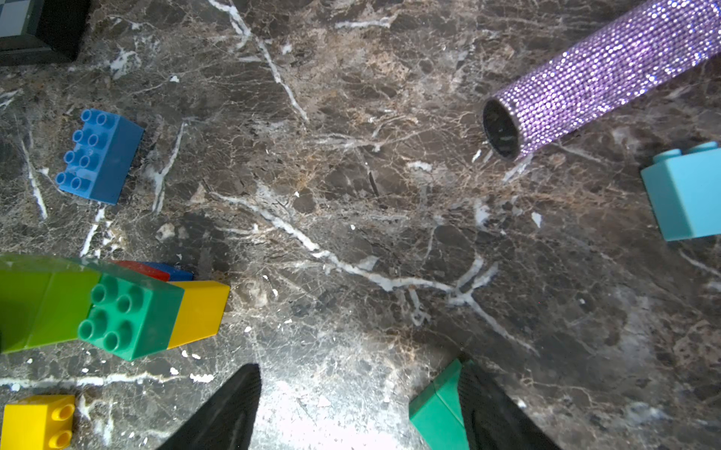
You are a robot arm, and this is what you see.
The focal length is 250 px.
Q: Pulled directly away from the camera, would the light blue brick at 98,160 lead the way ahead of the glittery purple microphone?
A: yes
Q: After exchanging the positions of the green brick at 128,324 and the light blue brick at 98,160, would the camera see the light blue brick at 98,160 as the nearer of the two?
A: yes
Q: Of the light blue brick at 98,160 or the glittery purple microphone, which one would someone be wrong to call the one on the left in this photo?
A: the glittery purple microphone
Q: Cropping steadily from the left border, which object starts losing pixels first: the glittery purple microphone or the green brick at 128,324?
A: the green brick
